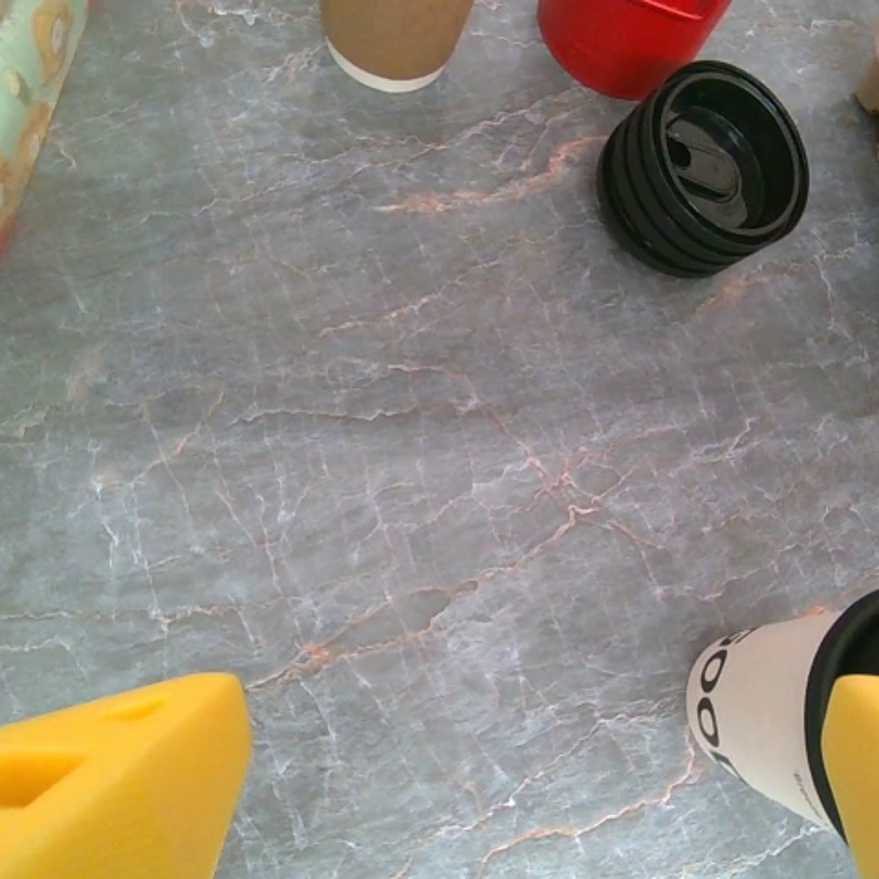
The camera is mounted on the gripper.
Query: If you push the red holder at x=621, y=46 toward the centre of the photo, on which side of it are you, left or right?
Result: right
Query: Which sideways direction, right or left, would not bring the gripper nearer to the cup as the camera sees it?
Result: right
